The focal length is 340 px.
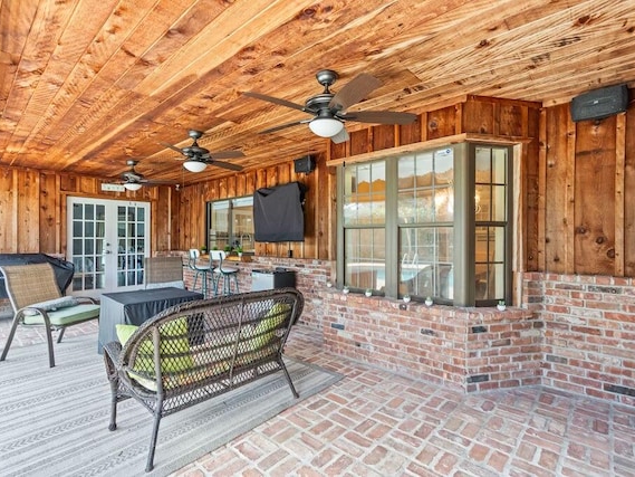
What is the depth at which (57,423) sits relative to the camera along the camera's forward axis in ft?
8.10

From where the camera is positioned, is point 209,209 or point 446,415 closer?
point 446,415

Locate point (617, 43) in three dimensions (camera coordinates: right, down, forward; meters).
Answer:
(1.95, -1.27, 2.25)

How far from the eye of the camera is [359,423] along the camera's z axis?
2525 mm

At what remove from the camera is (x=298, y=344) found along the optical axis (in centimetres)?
432

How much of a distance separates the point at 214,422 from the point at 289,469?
0.75 meters

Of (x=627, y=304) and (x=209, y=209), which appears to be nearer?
(x=627, y=304)

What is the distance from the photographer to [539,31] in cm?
213

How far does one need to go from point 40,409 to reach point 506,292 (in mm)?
4104

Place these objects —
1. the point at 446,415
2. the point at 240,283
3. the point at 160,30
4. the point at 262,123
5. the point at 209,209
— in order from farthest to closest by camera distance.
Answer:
1. the point at 209,209
2. the point at 240,283
3. the point at 262,123
4. the point at 446,415
5. the point at 160,30

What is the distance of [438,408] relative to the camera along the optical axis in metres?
2.79

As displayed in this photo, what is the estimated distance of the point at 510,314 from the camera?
317cm

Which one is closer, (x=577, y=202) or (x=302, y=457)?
(x=302, y=457)

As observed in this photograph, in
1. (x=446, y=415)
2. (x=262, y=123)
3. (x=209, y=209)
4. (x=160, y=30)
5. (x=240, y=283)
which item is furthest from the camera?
(x=209, y=209)

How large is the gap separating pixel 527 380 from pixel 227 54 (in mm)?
3740

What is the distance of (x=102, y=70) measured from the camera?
8.54 feet

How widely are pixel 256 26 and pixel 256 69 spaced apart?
0.53 m

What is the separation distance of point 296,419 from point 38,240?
6.31 m

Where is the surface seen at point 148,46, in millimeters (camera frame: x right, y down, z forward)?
(-1117, -1271, 2254)

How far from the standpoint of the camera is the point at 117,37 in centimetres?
217

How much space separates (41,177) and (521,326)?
7891mm

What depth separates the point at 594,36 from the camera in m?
2.17

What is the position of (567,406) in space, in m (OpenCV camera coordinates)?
(2.06, 1.38, 2.85)
